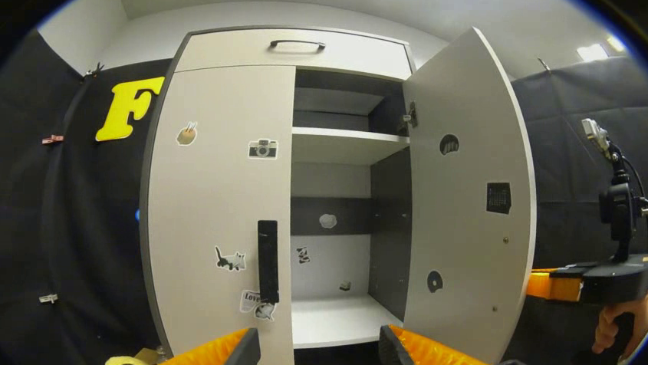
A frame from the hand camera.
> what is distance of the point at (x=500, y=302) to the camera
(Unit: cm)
About 19 cm.
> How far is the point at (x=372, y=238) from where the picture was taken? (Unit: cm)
Looks like 70 cm.
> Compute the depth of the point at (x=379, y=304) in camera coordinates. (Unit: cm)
Looks like 58 cm.
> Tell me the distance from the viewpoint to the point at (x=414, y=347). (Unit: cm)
Its depth is about 10 cm.
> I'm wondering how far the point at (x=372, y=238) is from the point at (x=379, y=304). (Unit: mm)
I get 221 mm.
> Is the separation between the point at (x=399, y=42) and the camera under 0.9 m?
yep
